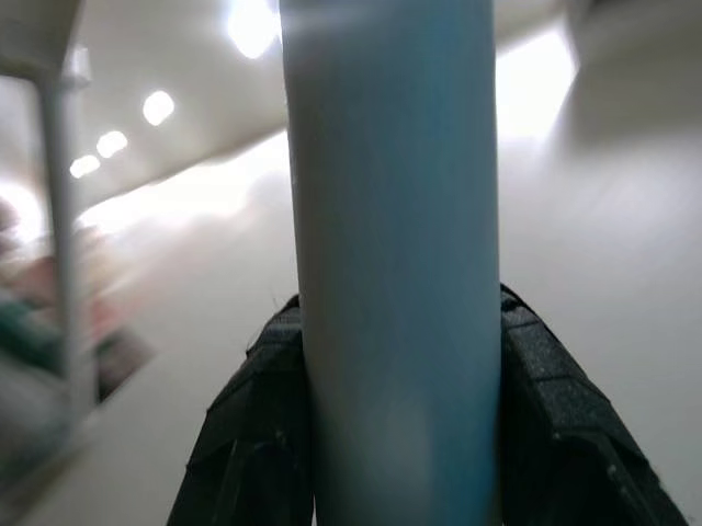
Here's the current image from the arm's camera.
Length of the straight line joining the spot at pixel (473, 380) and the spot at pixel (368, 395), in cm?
1.5 cm
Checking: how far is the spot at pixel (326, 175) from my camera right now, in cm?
6.1 cm
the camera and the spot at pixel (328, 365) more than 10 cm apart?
nope
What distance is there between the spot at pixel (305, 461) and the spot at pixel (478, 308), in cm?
3.5 cm
